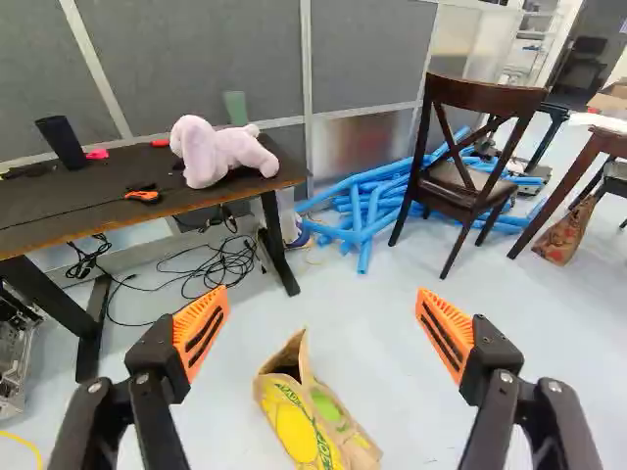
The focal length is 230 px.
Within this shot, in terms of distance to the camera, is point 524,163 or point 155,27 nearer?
point 155,27

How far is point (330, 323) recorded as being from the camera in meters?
1.079

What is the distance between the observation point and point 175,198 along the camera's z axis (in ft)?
2.190

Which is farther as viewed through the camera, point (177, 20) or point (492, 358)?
point (177, 20)

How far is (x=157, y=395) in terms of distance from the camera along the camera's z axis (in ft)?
0.279

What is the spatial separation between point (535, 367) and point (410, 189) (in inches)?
36.63

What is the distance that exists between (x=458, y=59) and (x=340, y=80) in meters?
0.947

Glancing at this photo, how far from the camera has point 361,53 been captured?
1190mm

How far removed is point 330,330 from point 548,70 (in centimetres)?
647.4

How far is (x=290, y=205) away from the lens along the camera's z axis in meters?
1.253

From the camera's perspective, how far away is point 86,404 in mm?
77

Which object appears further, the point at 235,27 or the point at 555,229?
the point at 555,229

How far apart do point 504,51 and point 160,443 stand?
2.606 meters

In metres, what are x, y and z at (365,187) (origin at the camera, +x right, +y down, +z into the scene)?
(0.311, -0.412, 1.677)

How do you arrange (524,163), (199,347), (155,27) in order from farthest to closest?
(524,163)
(155,27)
(199,347)

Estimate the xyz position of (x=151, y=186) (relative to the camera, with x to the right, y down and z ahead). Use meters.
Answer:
(-0.514, -0.176, 0.699)

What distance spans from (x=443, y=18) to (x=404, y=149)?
0.746 m

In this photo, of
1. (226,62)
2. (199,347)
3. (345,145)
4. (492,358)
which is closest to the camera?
(492,358)

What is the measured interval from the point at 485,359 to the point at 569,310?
157.0 centimetres

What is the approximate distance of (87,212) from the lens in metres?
0.610

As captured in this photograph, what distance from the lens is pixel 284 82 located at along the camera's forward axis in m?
1.109

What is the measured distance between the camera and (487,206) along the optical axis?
42.35 inches

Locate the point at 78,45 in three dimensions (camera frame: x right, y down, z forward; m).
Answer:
(-0.846, -0.695, 0.760)
